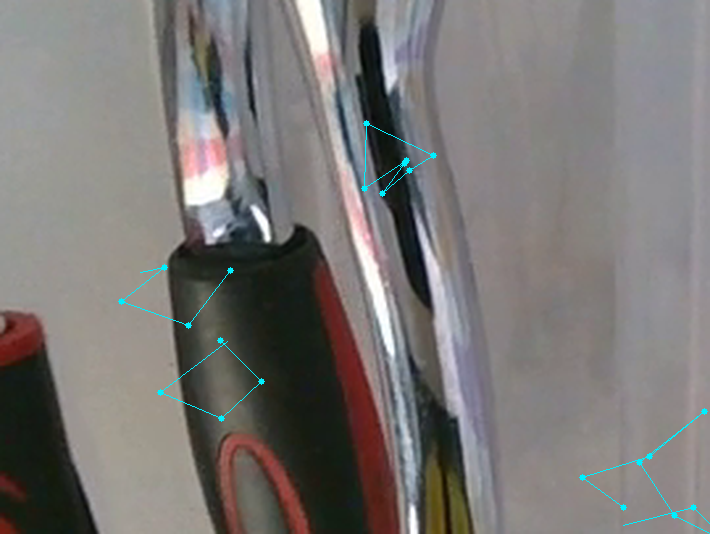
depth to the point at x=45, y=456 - 10.8 cm
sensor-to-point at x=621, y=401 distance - 22.4 cm
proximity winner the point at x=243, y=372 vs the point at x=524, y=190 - the point at x=243, y=372
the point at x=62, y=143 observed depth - 18.4 cm
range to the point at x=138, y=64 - 18.4 cm
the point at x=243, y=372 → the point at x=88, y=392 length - 9.6 cm
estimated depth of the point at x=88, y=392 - 19.4 cm
